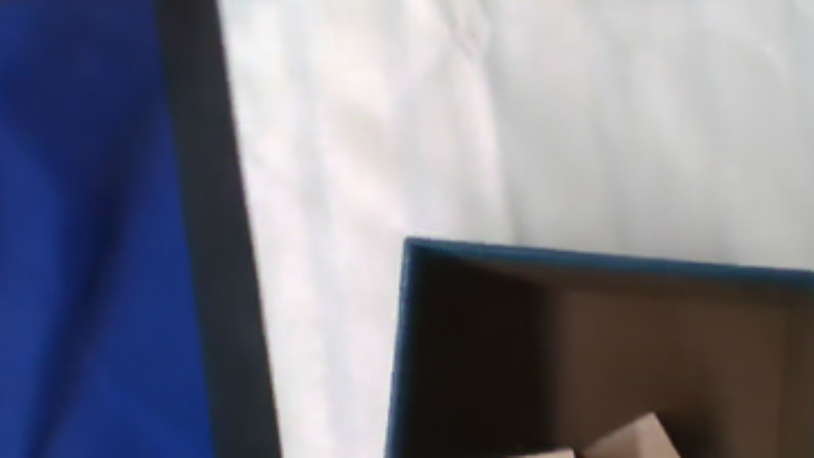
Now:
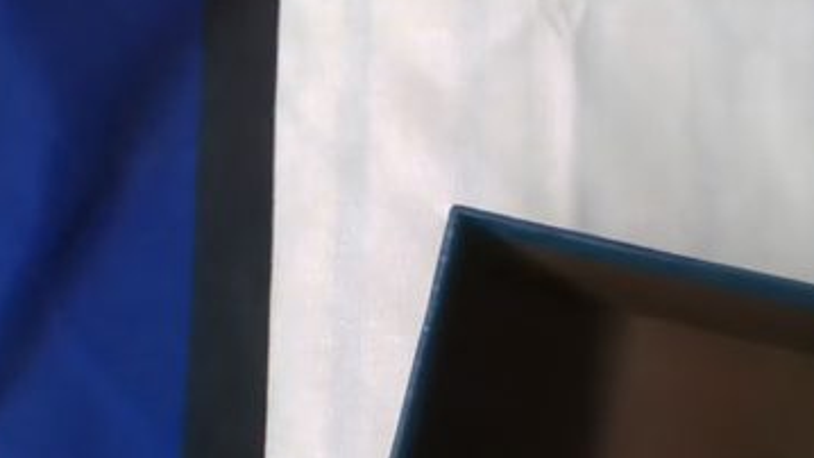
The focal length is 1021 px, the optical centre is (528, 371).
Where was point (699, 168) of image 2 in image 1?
[607, 159]
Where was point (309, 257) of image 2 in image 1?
[291, 280]
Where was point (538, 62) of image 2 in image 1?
[459, 85]
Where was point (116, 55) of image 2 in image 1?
[100, 130]
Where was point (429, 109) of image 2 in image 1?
[373, 139]
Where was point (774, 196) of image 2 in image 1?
[672, 174]
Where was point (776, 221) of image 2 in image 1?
[676, 195]
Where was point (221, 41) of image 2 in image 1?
[186, 104]
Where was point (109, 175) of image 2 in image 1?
[112, 234]
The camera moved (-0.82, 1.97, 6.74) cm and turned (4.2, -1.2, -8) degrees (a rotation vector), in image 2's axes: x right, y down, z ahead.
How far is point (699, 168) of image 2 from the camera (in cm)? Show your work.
In image 1: (607, 159)
Lens distortion: small
Corrected for the turn = (607, 159) rotated by (-4.2, 1.2, 8) degrees = (651, 250)
Parallax in y = 250 - 168 = 82 px
Pixels from centre = 250 - 371 = -121 px
Depth = (focal length * move down - pixels from centre * move ahead) / parallax = (1021 * 1.97 - (-121) * 6.74) / 82 = (2011.37 - (-815.54)) / 82 = 2826.91 / 82 = 34.5 cm
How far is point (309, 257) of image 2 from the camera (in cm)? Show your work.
In image 1: (291, 280)
Lens distortion: small
Corrected for the turn = (291, 280) rotated by (-4.2, 1.2, 8) degrees = (324, 325)
Parallax in y = 325 - 257 = 68 px
Pixels from centre = 325 - 371 = -46 px
Depth = (focal length * move down - pixels from centre * move ahead) / parallax = (1021 * 1.97 - (-46) * 6.74) / 68 = (2011.37 - (-310.04)) / 68 = 2321.41 / 68 = 34.1 cm
